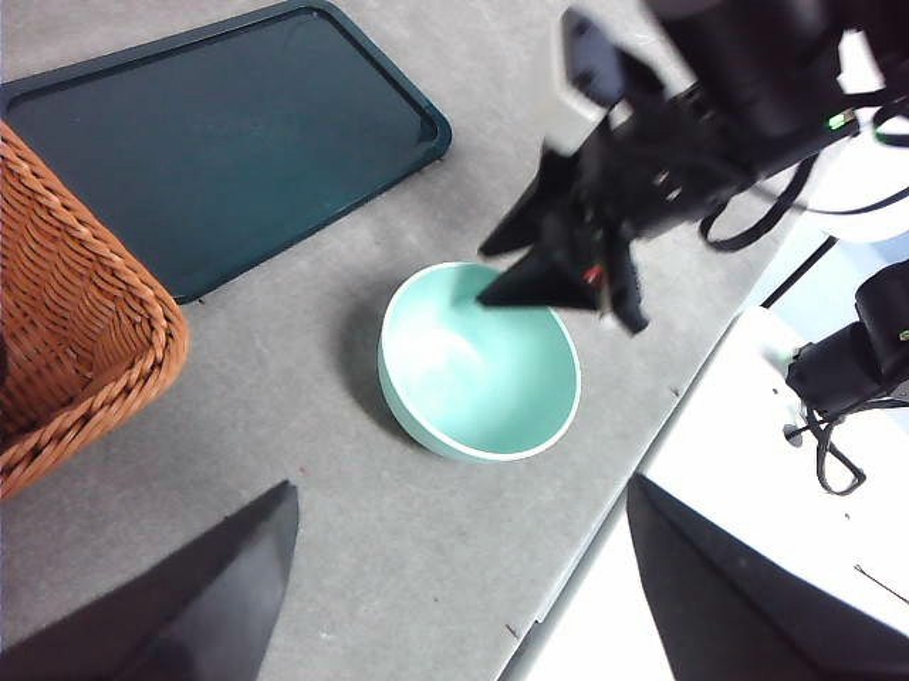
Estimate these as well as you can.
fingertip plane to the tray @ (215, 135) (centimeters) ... 32.5
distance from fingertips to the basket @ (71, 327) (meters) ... 0.265
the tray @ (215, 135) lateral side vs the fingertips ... left
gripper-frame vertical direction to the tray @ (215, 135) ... up
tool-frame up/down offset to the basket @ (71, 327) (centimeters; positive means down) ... 3.0
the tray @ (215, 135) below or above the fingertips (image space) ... above
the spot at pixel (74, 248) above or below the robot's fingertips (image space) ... above
